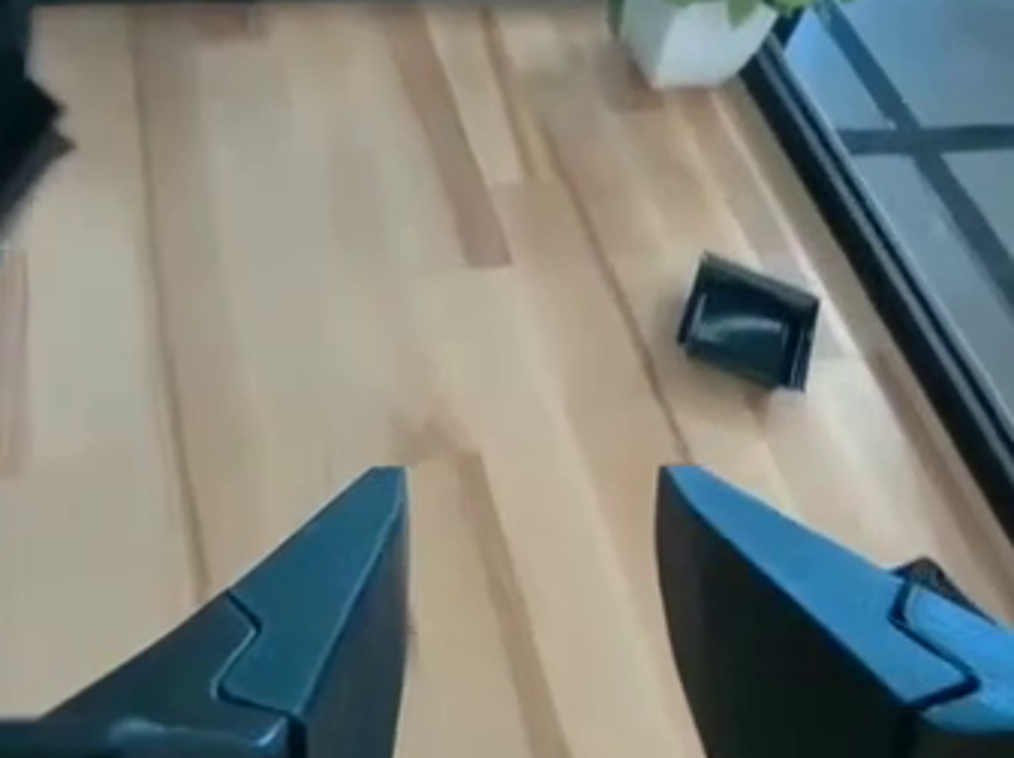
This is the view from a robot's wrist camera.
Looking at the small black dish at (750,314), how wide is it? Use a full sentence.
Width-wise, the small black dish at (750,314) comes in at 6.1 cm.

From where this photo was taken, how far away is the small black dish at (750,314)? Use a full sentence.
The distance from the camera to the small black dish at (750,314) is 47.3 cm.

